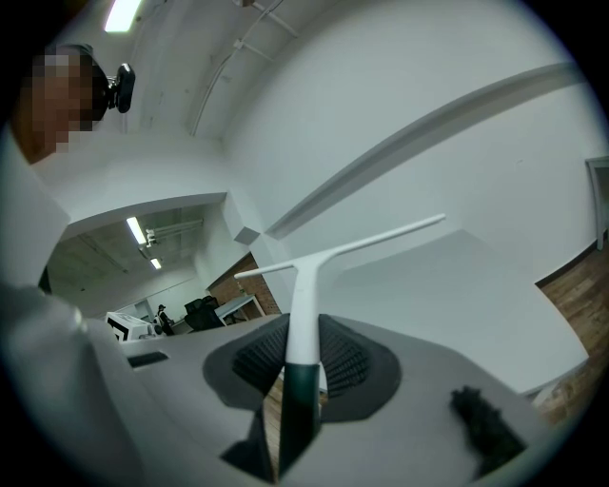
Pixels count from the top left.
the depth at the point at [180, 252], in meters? around 4.148 meters
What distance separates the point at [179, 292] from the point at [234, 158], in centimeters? around 547.4 centimeters
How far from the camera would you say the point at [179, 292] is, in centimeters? around 419.9 centimeters
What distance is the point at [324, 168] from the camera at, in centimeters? around 101.3 centimeters
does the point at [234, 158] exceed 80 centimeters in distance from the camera yes
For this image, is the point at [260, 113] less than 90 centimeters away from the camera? no
